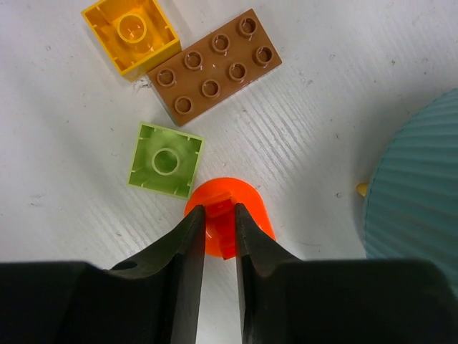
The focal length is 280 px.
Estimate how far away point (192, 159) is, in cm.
13.9
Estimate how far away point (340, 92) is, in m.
0.161
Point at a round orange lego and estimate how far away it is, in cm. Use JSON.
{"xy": [220, 193], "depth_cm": 14.9}
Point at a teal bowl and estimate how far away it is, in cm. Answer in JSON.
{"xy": [411, 204], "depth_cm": 11.4}
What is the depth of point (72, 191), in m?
0.155
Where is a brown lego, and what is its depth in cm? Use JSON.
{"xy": [195, 80], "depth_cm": 14.3}
